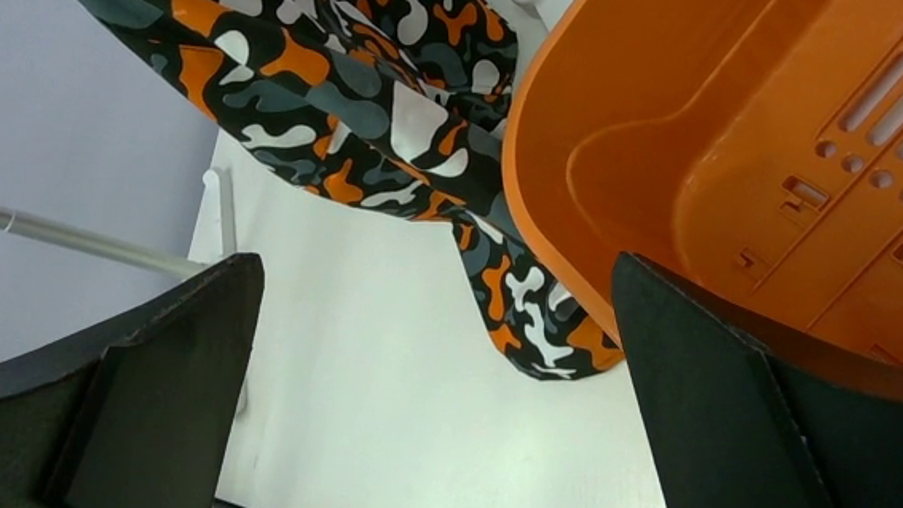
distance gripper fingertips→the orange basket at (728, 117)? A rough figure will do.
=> 0.29 m
